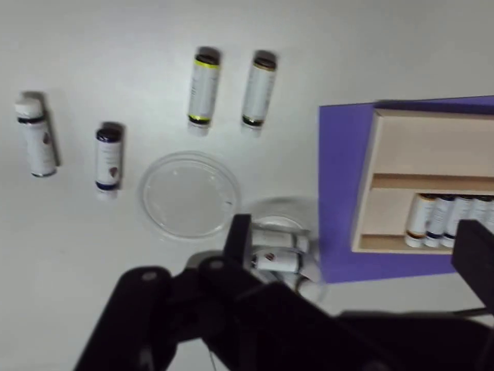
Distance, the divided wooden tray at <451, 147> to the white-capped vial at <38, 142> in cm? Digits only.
44.8

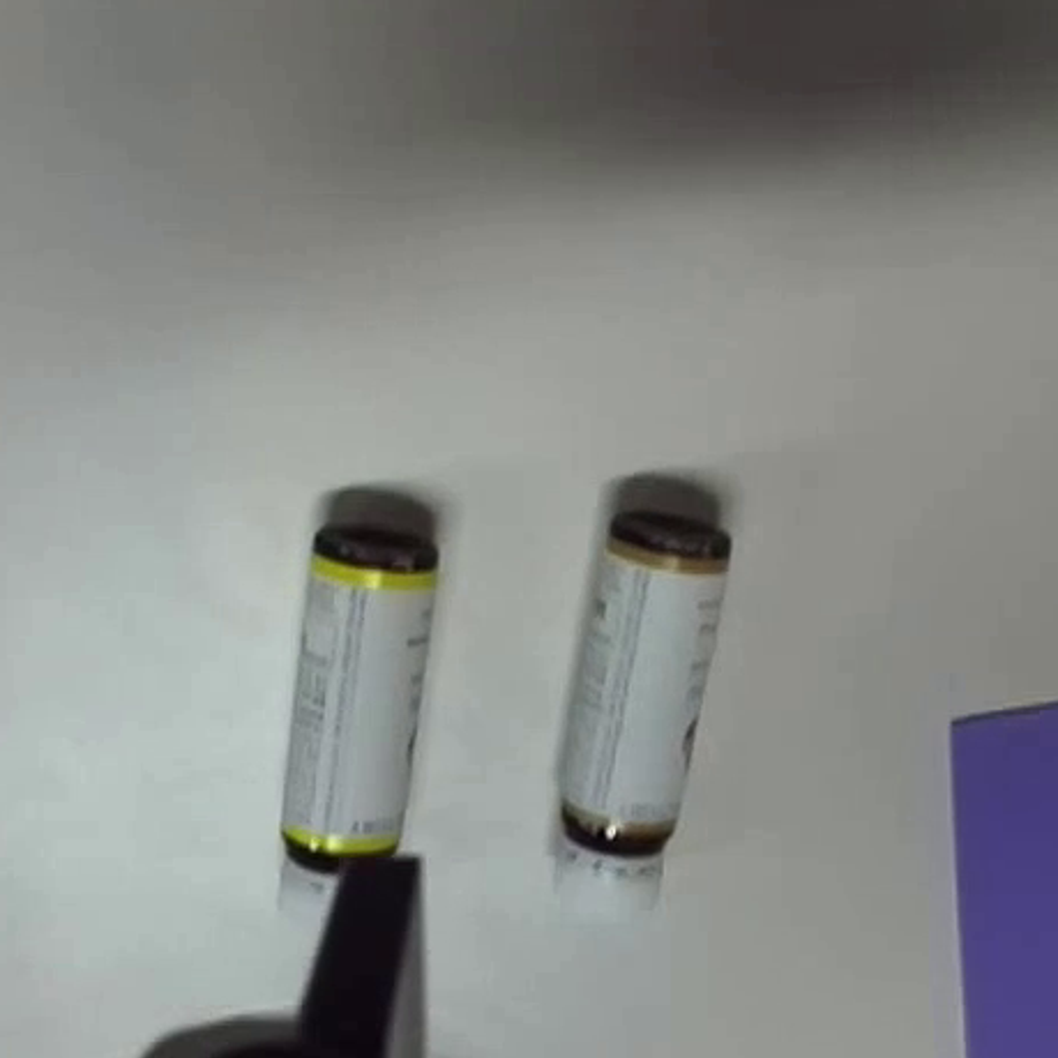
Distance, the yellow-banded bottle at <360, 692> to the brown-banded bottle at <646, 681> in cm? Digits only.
5.6

